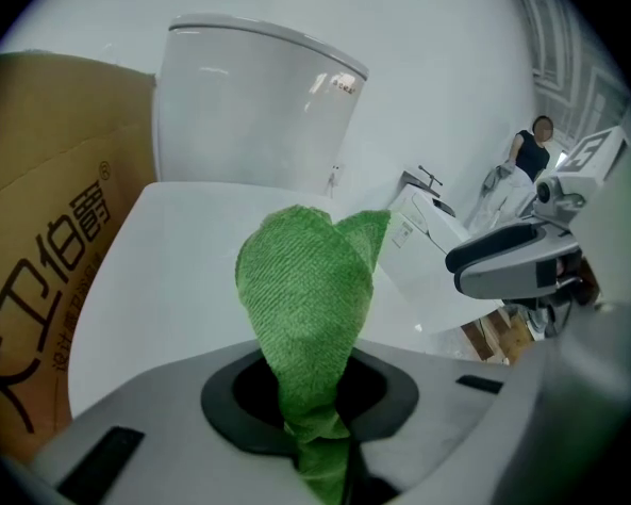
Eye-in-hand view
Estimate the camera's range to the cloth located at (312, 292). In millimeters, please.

56 millimeters

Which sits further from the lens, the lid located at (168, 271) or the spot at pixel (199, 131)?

the spot at pixel (199, 131)

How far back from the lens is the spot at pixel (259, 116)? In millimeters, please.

220 millimeters

